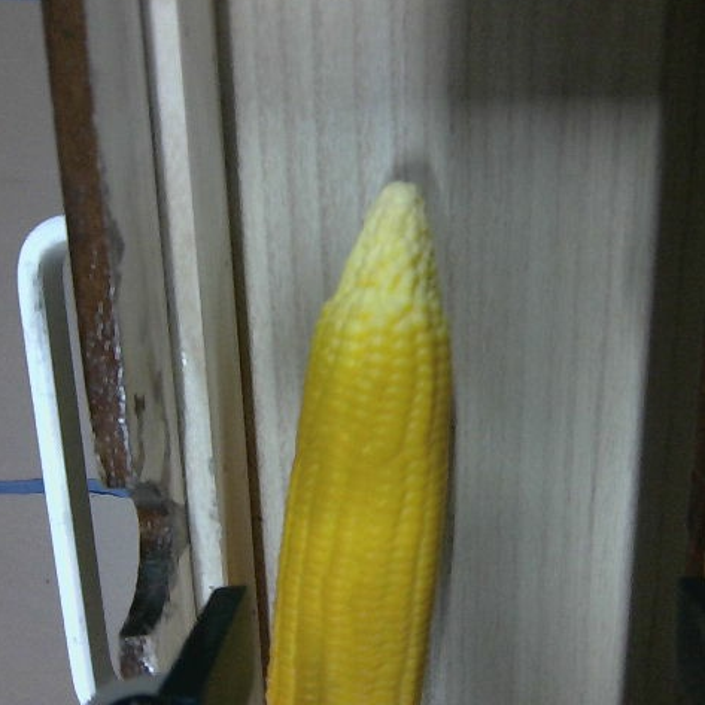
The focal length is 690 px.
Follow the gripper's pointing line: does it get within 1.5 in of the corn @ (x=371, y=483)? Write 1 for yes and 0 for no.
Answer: 1
